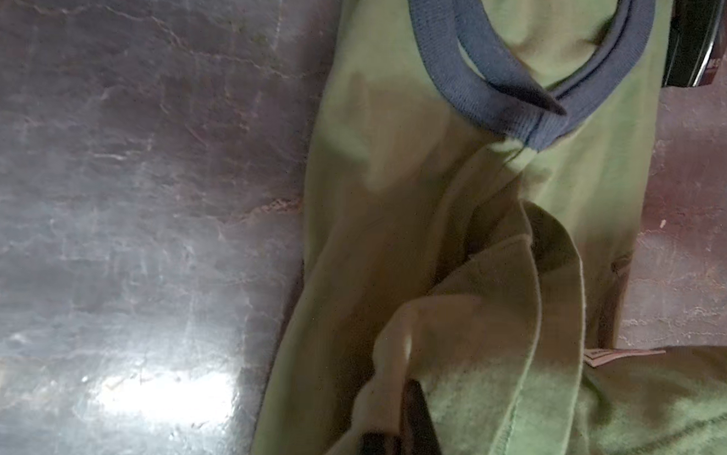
In this image, the depth of the point at (107,248) is roughly 143 mm.
The z-distance from the camera to the point at (54,393) is 148 mm.
The distance from the camera to the point at (481,183) is 173 mm.
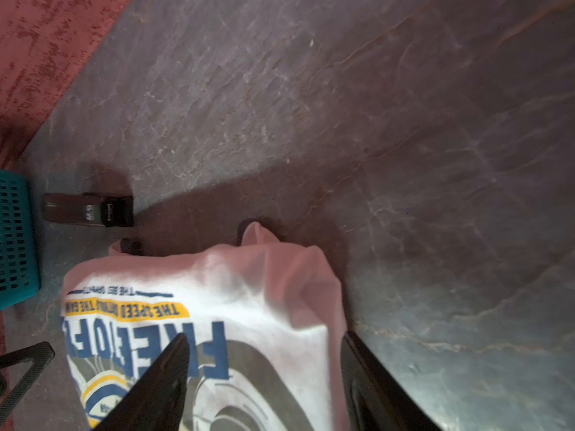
In this image, the depth of the point at (485,132) is roughly 103 mm.
The z-distance from the camera to the point at (394,282) is 124 mm.
The distance from the camera to the point at (291,49) is 142 mm.
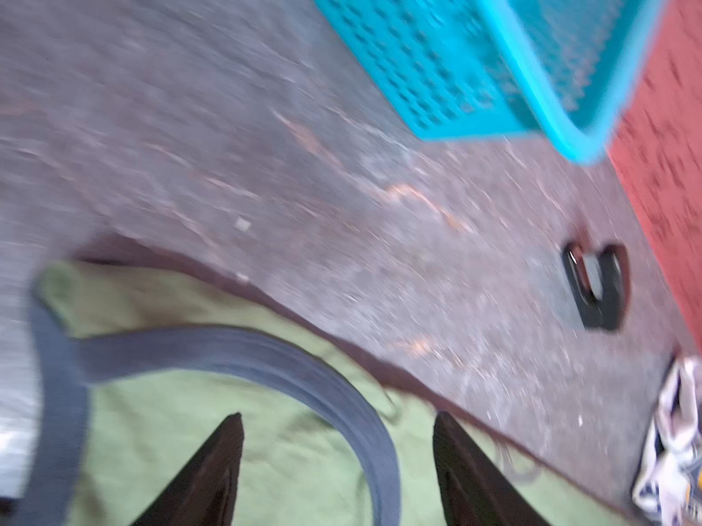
In this image, the depth of the point at (331,76) is roughly 194 mm.
The z-distance from the camera to the point at (621,146) is 408 mm.
The distance from the camera to the point at (631,249) is 433 mm.
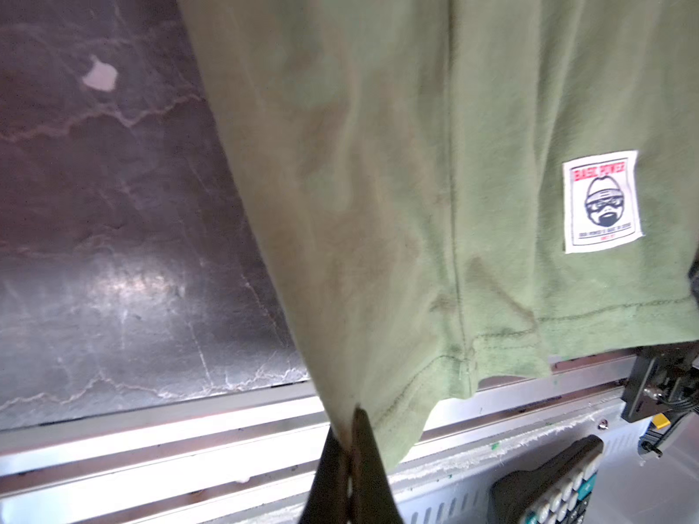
In this image, the depth of the point at (337,475) is roughly 68 mm.
The z-distance from the camera to the point at (321,440) is 157 mm.
The distance from the camera to the point at (553,67) is 120 mm.
